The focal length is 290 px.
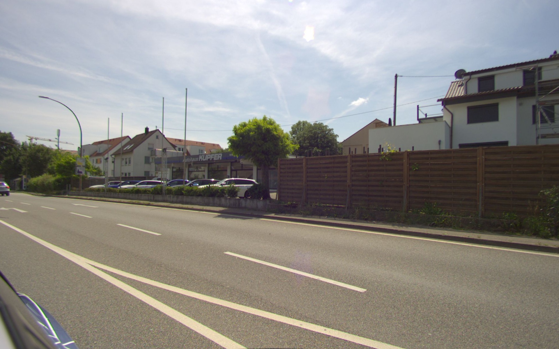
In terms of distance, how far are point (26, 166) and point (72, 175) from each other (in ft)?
119

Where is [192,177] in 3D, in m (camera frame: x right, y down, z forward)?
(-12.35, 0.57, 43.44)

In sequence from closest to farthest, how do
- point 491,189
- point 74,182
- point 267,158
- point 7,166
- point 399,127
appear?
1. point 491,189
2. point 267,158
3. point 399,127
4. point 74,182
5. point 7,166

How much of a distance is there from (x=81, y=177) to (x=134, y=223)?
28932mm

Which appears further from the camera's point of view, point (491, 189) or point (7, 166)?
point (7, 166)

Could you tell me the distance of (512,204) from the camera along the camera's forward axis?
7.27 meters

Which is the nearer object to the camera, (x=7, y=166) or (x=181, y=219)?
(x=181, y=219)

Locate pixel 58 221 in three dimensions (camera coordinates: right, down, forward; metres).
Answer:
(-8.42, 1.81, 11.30)

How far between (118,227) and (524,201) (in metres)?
11.4

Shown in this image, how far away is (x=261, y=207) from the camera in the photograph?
12718 mm

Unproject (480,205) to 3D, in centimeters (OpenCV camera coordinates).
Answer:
(537, 82, 761)

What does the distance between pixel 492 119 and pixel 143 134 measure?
60974 millimetres

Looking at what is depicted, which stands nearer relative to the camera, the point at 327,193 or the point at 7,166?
the point at 327,193

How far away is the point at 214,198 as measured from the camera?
1586cm

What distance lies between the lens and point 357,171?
986cm

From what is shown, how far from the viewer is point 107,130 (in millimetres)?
27116

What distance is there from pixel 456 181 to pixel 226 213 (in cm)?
838

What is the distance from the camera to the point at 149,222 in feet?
34.7

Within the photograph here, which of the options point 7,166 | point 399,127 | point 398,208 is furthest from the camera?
point 7,166

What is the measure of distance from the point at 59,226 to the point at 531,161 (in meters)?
13.9

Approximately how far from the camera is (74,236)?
7.94 metres

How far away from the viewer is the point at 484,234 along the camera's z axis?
672 centimetres

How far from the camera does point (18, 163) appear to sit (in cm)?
6452
